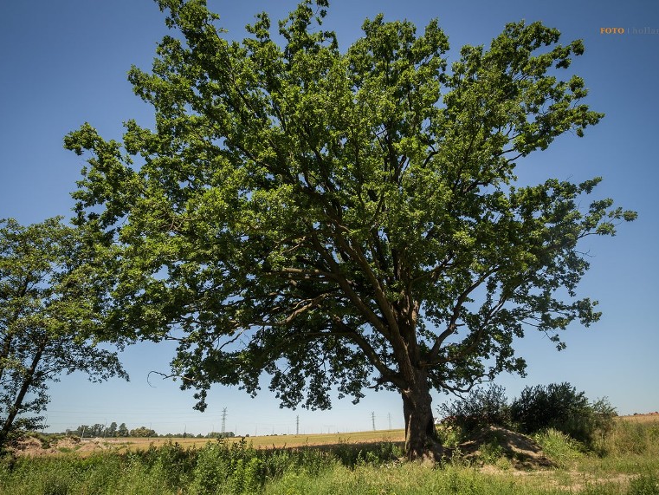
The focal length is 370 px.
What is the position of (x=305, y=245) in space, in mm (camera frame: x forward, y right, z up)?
(15027, -972, 70)

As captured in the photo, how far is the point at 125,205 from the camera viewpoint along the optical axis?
548 inches

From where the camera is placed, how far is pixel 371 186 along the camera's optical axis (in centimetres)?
1260

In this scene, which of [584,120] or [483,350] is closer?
[584,120]

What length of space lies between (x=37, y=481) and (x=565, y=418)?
22.4 meters

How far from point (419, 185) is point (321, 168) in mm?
3925

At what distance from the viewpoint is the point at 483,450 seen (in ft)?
48.5

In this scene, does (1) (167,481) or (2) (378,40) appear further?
(2) (378,40)

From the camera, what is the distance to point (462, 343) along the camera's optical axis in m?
18.2

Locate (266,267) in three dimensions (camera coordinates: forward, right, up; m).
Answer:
(13.91, -2.35, -0.74)

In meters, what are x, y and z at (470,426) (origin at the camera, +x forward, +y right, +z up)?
(19.41, 7.38, -9.36)

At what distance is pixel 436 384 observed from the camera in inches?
778

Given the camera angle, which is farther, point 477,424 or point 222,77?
point 477,424

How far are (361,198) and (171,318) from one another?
26.7 ft

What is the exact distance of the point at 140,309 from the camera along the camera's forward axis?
1277cm

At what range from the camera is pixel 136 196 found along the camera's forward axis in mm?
13411

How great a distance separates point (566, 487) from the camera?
9661 millimetres

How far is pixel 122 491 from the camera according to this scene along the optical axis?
9487 millimetres

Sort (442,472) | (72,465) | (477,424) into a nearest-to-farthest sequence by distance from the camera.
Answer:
(442,472) < (72,465) < (477,424)

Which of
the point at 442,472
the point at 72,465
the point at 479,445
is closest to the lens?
the point at 442,472

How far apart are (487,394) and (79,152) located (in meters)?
22.7

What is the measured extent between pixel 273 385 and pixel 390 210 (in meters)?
13.9

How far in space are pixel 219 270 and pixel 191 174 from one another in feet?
14.2
